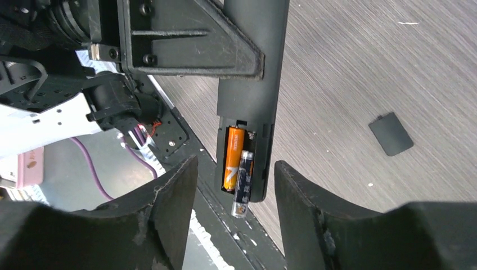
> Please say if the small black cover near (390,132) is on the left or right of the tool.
Right
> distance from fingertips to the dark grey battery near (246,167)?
1.0 centimetres
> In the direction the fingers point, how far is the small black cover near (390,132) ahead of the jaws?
14.8 centimetres
